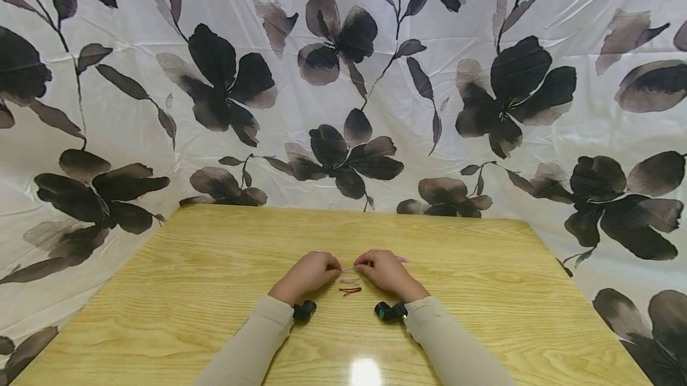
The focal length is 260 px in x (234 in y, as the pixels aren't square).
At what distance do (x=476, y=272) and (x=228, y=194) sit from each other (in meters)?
0.69

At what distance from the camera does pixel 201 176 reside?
0.72 m

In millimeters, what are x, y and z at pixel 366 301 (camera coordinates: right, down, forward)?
(29, 246, 525)

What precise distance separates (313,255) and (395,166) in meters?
0.32

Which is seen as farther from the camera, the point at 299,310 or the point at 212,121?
the point at 212,121

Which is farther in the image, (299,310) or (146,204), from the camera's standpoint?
(146,204)

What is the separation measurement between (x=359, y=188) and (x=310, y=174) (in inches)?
5.40

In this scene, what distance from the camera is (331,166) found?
2.174ft

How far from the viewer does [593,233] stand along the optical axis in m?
0.54

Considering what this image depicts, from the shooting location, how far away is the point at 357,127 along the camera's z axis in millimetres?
592

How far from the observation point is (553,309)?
52.7cm

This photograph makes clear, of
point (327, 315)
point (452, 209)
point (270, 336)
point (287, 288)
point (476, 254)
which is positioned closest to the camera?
point (270, 336)

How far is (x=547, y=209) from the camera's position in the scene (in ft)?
2.09

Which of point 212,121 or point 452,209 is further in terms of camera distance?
point 452,209

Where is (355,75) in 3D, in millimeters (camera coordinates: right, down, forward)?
(5, -253, 512)

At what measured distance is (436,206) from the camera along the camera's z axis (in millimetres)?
747

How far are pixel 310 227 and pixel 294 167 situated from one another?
0.18 meters

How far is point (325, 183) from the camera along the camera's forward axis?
0.70 metres

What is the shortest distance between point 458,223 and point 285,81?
23.35 inches

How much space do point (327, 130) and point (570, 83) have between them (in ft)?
1.55

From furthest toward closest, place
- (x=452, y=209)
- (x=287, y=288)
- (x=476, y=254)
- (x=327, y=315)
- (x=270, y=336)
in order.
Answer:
(x=452, y=209) > (x=476, y=254) > (x=327, y=315) > (x=287, y=288) > (x=270, y=336)

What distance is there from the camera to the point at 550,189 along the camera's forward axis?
60.2cm

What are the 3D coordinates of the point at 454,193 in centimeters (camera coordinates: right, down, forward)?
(26.8, 0.6, 68.7)
